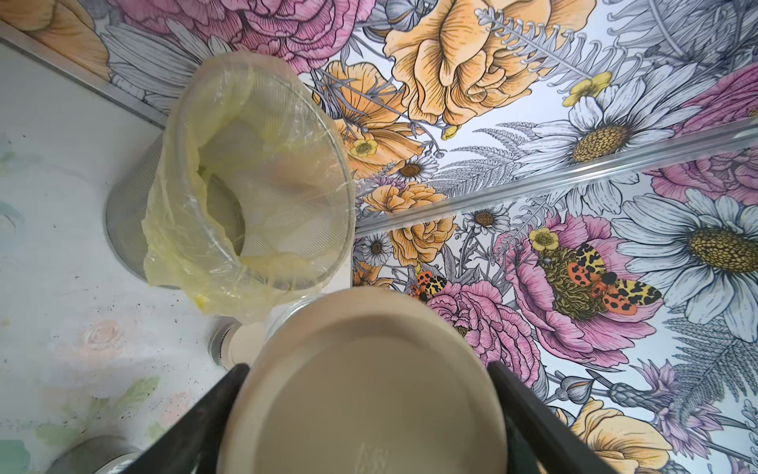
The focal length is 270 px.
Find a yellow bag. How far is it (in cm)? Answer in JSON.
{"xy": [180, 230], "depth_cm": 23.7}
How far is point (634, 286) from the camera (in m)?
0.56
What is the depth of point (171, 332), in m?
0.42
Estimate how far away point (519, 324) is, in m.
0.65
